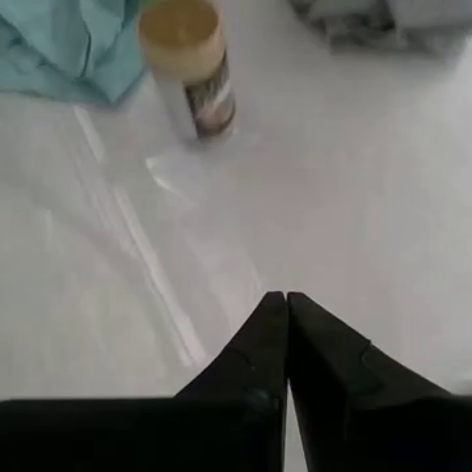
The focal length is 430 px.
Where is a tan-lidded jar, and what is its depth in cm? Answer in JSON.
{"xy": [181, 38], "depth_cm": 26.5}
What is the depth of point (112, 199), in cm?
36.4
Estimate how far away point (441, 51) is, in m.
0.383
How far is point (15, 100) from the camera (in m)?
0.406
